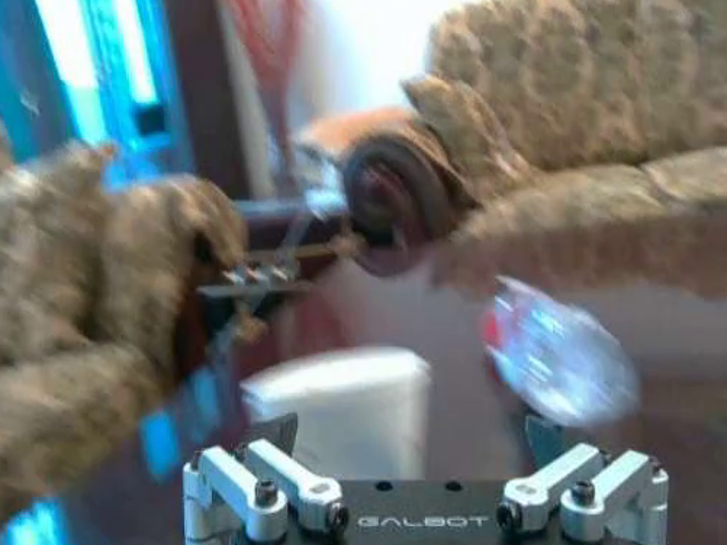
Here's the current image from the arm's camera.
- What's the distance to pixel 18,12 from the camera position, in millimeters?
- 2619 millimeters.
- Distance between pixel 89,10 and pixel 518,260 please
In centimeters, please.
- 247.4 centimeters.
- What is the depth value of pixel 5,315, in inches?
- 37.5 inches.
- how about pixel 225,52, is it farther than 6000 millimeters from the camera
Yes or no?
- No.
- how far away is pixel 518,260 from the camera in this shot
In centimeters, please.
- 66.4 centimeters.
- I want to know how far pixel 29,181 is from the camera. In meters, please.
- 1.028 meters.
